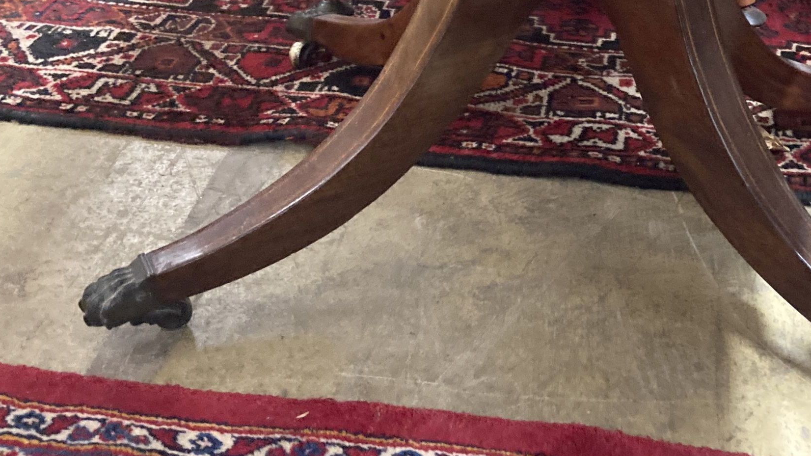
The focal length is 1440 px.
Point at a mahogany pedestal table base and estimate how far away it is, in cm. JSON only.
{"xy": [670, 87], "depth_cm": 116.9}
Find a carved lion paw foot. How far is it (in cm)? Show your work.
Pixel: (130, 301)
Edges: (81, 295), (193, 311)
Span in the image = sqrt((193 - 81)**2 + (311 - 295)**2) = 113 px
Actual span ~ 9.2 cm
Distance = focal length * actual span / span in the image = 1440 * 9.2 / 113 = 117.2 cm
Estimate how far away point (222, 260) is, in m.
1.179
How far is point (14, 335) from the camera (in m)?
1.197
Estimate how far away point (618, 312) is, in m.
1.246
